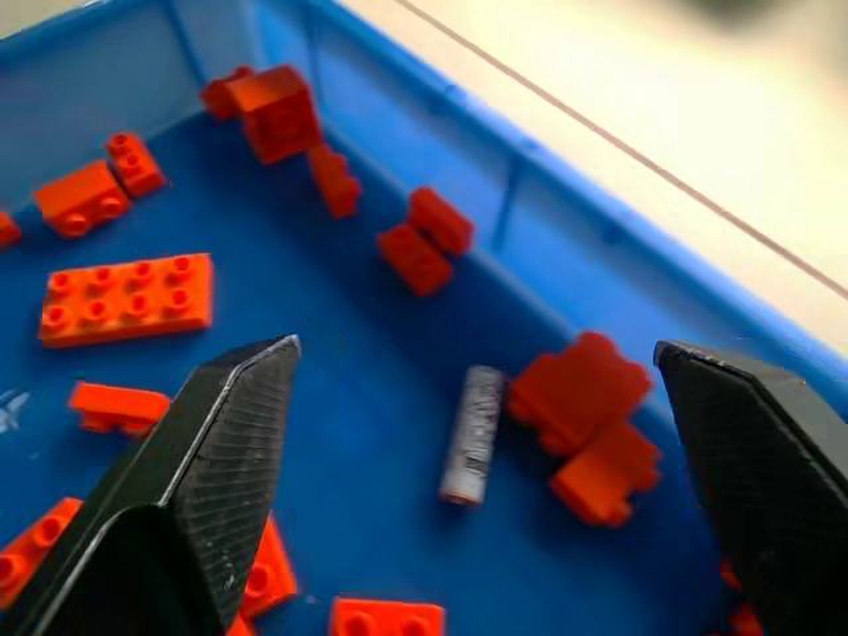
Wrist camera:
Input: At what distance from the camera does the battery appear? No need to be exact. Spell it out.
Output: seventeen centimetres
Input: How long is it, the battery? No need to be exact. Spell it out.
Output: five centimetres
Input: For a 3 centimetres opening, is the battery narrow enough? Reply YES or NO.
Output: YES
